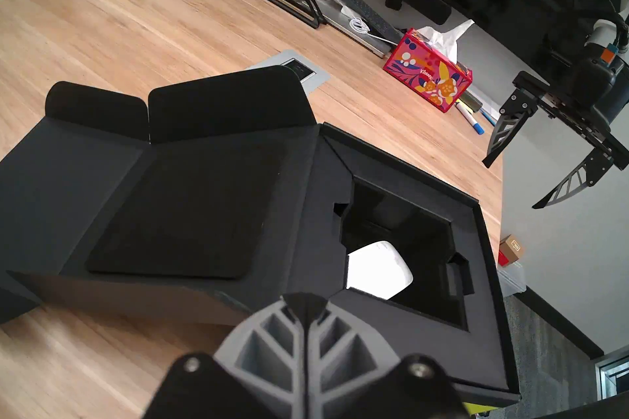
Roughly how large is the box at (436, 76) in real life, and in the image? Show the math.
Physical size: about 22.2 cm
Edges: (396, 47), (460, 94)
Size in pixels = sqrt((460 - 396)^2 + (94 - 47)^2) = 79 px
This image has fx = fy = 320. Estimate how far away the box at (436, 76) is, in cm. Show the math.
Distance from the camera = focal length * physical size / size in pixels = 320 * 22.2 / 79 = 89.9 cm
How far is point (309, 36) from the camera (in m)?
0.826
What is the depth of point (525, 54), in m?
0.974
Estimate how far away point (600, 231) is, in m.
1.318
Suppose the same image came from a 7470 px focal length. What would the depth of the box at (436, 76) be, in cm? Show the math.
Distance from the camera = focal length * physical size / size in pixels = 7470 * 22.2 / 79 = 2099.2 cm
